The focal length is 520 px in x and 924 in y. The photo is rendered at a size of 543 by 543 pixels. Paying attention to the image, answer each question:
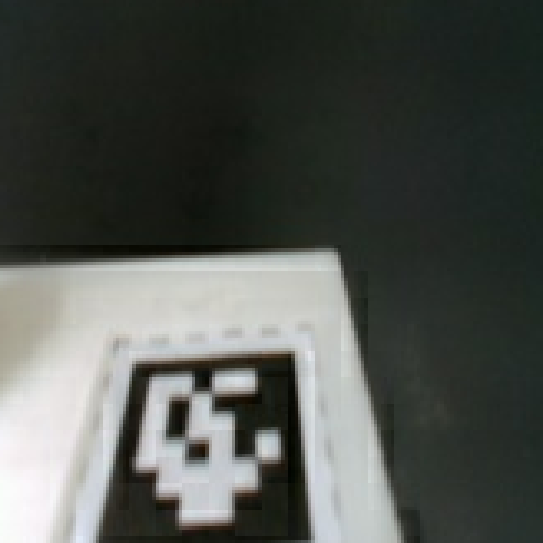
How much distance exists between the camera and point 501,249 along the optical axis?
0.139 meters

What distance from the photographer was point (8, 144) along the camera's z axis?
5.00 inches

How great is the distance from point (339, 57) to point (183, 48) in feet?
0.123

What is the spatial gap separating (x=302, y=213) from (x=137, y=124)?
0.141 feet

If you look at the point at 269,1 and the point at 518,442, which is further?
the point at 518,442

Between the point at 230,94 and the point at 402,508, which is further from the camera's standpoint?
the point at 402,508

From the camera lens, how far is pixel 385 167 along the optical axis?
0.133 metres

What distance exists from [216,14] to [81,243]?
0.157ft

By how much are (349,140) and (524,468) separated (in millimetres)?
78

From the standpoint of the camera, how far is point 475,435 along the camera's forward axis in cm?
15.1

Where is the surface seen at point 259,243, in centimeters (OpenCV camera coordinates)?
(-0.3, -0.4, 13.5)

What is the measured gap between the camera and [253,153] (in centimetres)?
13.0

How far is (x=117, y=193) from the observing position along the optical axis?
0.430 ft

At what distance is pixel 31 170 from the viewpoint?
0.129 meters

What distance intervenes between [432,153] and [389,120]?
0.012m

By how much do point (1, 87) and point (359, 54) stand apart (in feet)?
0.281

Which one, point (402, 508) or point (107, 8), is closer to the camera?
point (107, 8)

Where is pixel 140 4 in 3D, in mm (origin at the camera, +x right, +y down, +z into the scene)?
(-30, -35, 122)

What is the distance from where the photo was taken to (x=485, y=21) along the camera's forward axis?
0.414 ft

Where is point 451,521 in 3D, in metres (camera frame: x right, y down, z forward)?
(0.054, 0.042, 0.157)

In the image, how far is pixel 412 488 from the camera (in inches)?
6.06
